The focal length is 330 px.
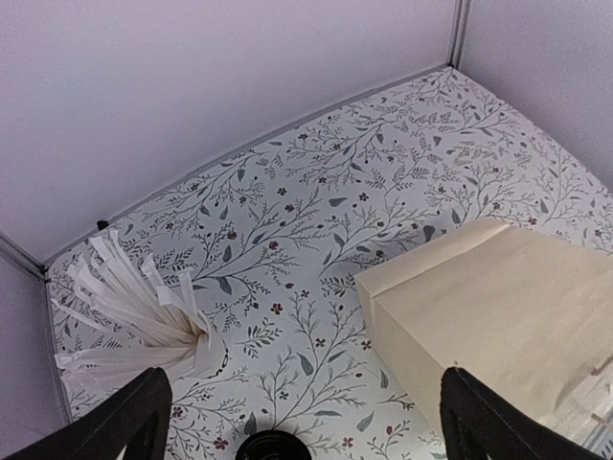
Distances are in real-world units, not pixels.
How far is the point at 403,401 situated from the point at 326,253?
243mm

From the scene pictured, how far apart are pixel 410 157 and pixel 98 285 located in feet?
1.786

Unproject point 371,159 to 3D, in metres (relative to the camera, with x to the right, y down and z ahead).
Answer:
(0.126, -0.123, 0.593)

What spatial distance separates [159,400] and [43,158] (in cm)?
55.9

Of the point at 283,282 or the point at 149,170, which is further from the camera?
the point at 149,170

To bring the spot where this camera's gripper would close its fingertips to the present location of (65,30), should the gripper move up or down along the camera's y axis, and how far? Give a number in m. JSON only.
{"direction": "up", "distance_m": 0.331}

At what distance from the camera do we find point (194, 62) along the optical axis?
0.483 metres

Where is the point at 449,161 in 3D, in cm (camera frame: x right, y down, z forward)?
(27.9, -12.2, 57.3)

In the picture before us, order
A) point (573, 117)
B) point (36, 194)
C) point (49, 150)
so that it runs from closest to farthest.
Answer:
point (49, 150)
point (36, 194)
point (573, 117)

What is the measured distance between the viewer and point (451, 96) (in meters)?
0.688

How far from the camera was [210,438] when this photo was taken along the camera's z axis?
0.357 metres

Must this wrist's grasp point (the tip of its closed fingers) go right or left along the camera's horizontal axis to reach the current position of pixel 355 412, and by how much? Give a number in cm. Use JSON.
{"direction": "right", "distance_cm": 6.6}

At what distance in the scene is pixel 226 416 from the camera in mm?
374

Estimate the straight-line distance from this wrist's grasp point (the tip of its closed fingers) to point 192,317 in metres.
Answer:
0.269

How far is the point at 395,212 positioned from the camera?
1.717 ft

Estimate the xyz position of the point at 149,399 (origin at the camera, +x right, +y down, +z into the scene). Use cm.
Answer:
(-4.5, 5.1, 8.0)

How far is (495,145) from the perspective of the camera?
1.930 feet

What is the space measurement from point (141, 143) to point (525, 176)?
2.410 feet

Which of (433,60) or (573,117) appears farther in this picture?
(433,60)

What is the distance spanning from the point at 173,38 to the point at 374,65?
17.97 inches

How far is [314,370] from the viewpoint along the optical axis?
401 millimetres

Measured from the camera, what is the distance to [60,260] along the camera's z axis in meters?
0.542

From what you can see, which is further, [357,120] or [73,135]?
[357,120]

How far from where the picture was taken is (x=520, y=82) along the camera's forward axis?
646 millimetres

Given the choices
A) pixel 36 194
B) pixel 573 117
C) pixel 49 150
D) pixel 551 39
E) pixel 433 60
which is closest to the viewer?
pixel 49 150

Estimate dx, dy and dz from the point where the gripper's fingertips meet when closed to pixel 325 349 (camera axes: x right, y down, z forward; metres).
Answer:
(0.029, 0.114, 0.322)

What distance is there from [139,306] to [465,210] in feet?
1.654
